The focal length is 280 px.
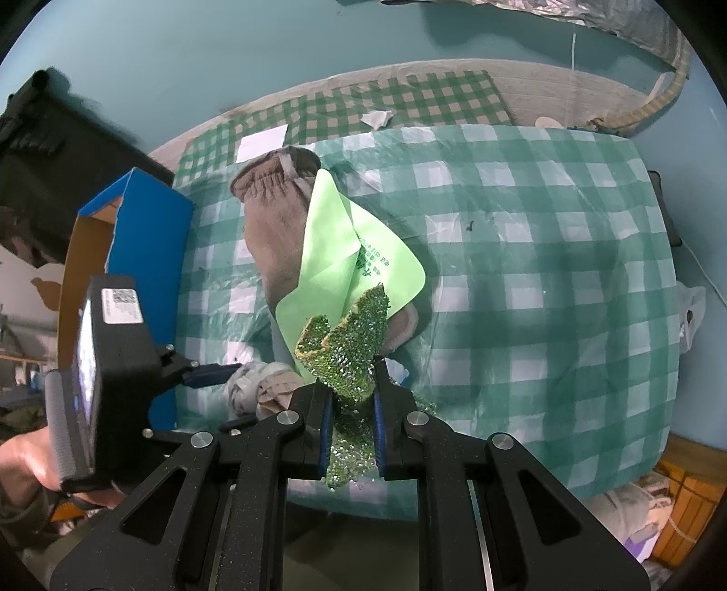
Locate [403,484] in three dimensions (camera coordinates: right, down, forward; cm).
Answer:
(4.5, 16.7, 20.2)

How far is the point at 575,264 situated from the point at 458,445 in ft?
0.755

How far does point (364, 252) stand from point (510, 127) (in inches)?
8.81

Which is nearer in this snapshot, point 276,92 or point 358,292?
point 358,292

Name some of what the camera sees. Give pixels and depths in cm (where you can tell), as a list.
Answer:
- sparkly green scouring cloth [350,350]
- green-and-white checked plastic cloth [522,254]: 21.2 cm
- blue cardboard box [150,213]: 25.7 cm

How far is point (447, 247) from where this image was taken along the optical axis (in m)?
0.232

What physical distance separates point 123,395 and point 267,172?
0.662 feet

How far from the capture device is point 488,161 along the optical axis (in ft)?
0.767

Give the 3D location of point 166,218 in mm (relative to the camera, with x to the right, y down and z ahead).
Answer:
(-233, -95, 285)

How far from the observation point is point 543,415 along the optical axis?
0.593ft

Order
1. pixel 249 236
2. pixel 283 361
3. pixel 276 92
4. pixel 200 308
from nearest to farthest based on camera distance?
pixel 249 236 < pixel 283 361 < pixel 200 308 < pixel 276 92

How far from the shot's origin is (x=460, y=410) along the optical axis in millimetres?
204

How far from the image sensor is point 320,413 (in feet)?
0.263

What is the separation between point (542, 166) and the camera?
216mm

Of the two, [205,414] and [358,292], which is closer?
[358,292]

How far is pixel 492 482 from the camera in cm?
5.3

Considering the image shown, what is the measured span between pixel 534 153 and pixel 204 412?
1.513 ft

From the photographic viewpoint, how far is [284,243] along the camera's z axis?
0.718ft
